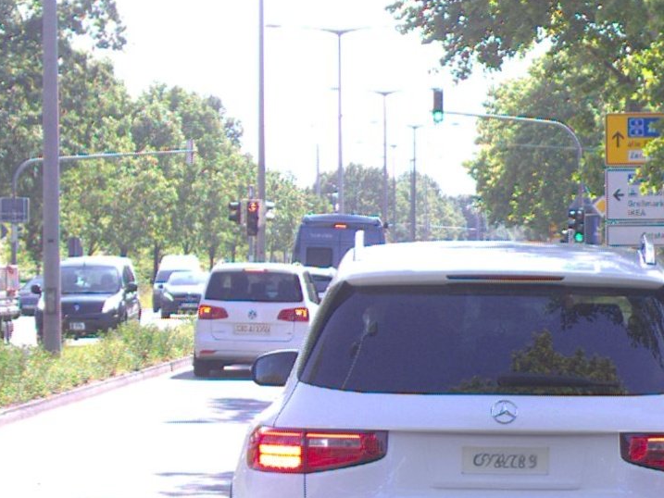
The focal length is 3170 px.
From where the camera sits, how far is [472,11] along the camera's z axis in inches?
2829

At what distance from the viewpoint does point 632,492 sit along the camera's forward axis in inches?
393

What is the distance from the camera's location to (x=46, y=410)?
103 ft

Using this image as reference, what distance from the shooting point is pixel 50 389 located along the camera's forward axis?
3249cm

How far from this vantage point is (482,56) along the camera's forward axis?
71.9m

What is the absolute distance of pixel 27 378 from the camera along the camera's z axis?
31.6 metres

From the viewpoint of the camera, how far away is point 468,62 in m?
71.7

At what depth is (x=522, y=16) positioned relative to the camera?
6989cm
